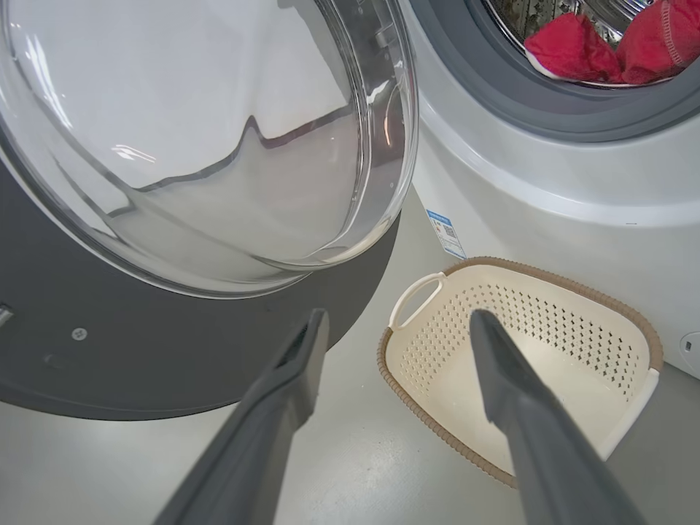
### From the point at 537,157, how far is the point at 369,427 in centimetres? Just the number.
43.1

### Need depth of the point at 575,213 from the camera. [centimetres] Just the number.
34.0

### Judge whether the point at 519,194 lies more than 85 cm away from the camera. Reply YES or NO.
NO

